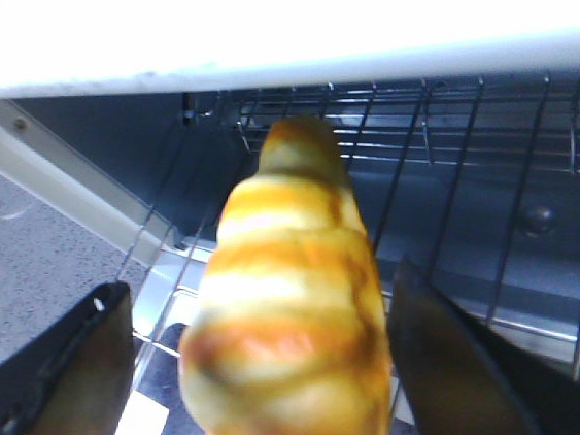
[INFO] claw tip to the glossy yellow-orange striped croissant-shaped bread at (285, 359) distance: 19 millimetres
